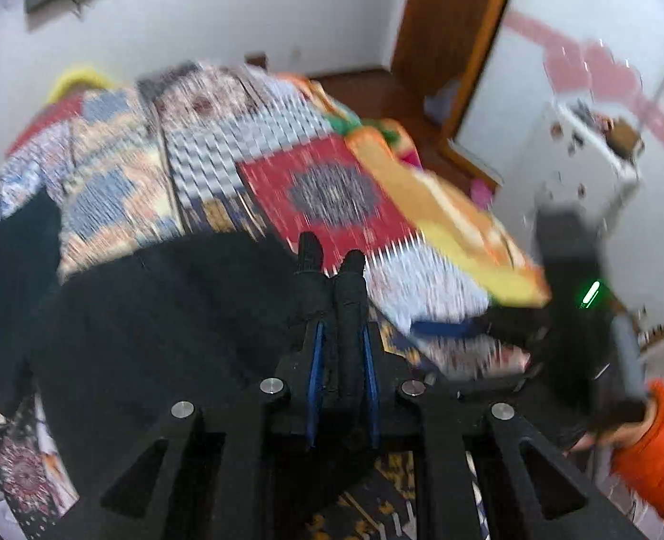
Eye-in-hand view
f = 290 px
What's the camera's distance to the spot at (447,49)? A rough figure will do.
Close to 1.43m.
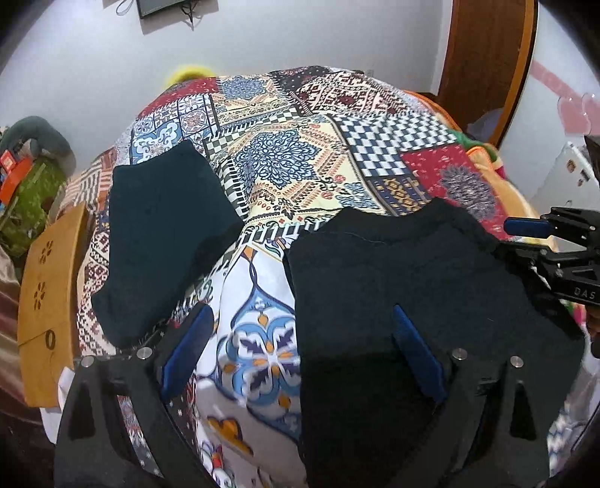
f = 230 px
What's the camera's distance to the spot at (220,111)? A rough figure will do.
Close to 0.43m.
